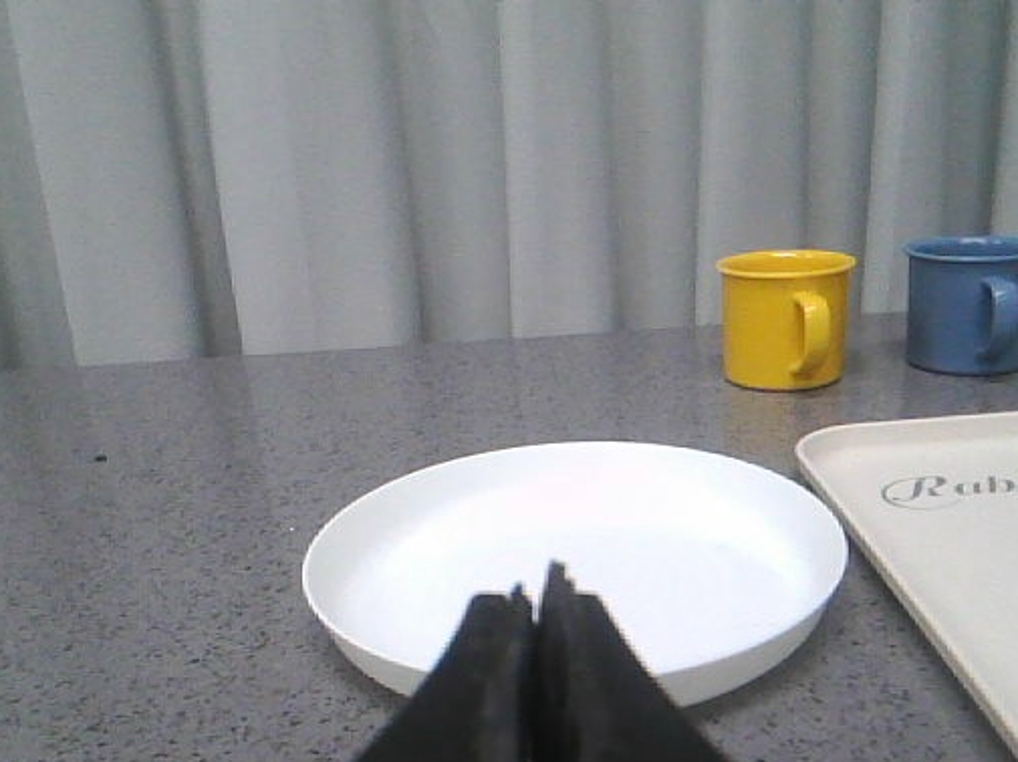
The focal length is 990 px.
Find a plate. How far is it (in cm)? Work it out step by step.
Pixel: (714, 559)
Edge pixels: (305, 559), (839, 579)
Apparent span = √((839 - 305)² + (579 - 559)²) = 534 px
Physical span ≈ 17.8 cm
Depth = focal length × physical span / apparent span = 990 × 17.8 / 534 = 33.0 cm
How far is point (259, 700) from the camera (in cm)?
29.9
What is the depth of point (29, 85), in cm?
64.8
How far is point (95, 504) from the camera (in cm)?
46.3
